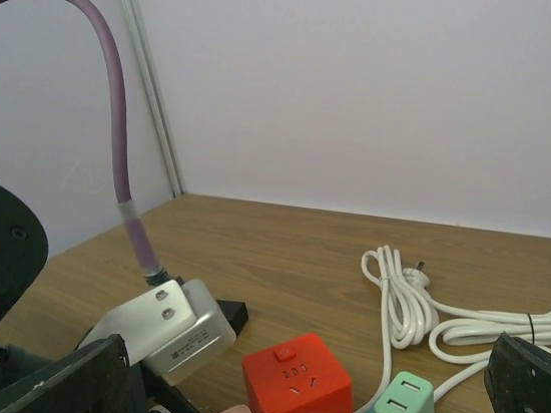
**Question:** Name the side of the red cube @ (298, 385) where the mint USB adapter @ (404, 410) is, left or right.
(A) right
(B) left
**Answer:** (A) right

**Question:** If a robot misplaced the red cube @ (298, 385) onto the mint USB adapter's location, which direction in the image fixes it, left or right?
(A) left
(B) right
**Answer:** (A) left

